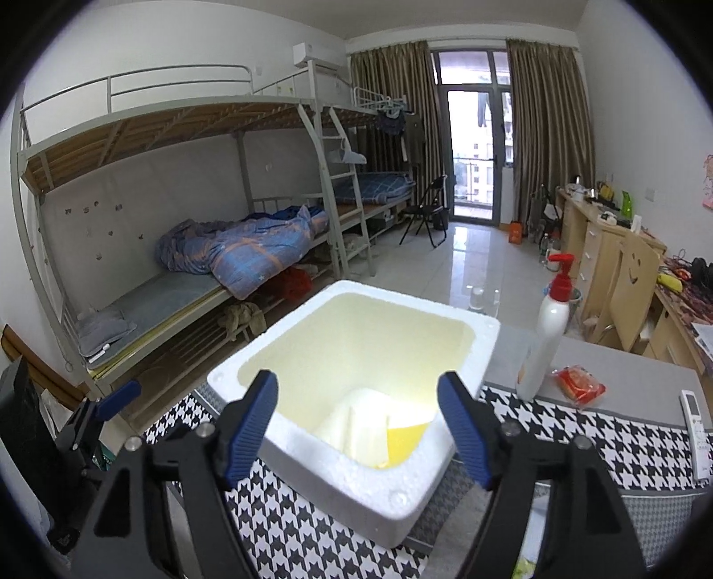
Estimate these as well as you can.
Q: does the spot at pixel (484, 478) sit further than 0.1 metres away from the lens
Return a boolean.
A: false
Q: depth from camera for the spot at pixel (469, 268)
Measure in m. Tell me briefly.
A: 2.35 metres or so.
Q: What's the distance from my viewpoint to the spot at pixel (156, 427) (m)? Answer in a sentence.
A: I'd estimate 0.31 metres.
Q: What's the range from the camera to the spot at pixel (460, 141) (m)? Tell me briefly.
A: Estimated at 3.08 metres.
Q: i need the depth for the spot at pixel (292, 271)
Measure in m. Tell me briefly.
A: About 1.97 metres from the camera.
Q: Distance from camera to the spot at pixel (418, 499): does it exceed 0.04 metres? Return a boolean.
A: true
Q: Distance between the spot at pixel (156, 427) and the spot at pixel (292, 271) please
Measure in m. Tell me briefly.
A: Around 1.72 metres.
